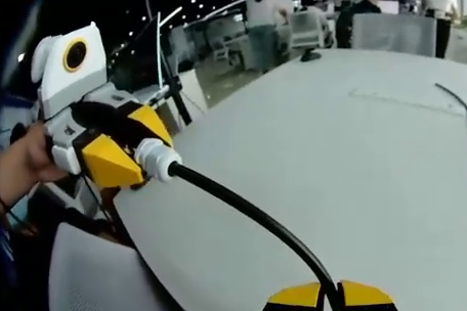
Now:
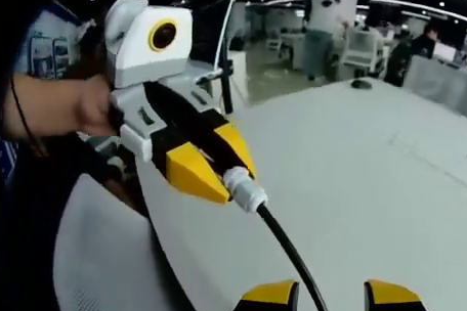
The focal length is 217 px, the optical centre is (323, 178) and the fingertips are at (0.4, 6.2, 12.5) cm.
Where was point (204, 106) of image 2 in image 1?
[120, 101]
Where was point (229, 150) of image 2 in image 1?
[141, 128]
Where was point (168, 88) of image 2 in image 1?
[91, 101]
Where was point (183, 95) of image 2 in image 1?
[104, 101]
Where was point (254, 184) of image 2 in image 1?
[164, 149]
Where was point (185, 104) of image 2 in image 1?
[104, 107]
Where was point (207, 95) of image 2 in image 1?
[126, 94]
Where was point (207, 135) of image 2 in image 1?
[121, 123]
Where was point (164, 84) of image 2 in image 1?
[88, 100]
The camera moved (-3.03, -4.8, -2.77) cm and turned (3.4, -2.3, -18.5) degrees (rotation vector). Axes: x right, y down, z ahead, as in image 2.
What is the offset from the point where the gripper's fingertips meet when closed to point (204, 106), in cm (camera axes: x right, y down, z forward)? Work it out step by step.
Same point in image 1: (120, 101)
Lens distortion: too large to triangulate
Depth ~ 15.0 cm
Right of the camera ~ -9.7 cm
Down from the camera ~ -5.8 cm
From the fingertips = (right, down, depth) - fingertips = (-9.7, -5.8, 15.0) - (0.4, 6.2, 12.5) = (-10.1, -12.0, 2.5) cm
Is that point where the fingertips would close? no
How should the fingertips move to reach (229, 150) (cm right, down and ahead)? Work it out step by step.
Same point in image 1: (141, 128)
Lens distortion: too large to triangulate
Depth ~ 14.2 cm
Right of the camera ~ -6.6 cm
Down from the camera ~ -1.9 cm
From the fingertips = (right, down, depth) - fingertips = (-6.6, -1.9, 14.2) - (0.4, 6.2, 12.5) = (-7.0, -8.1, 1.7) cm
Is that point where the fingertips would close? no
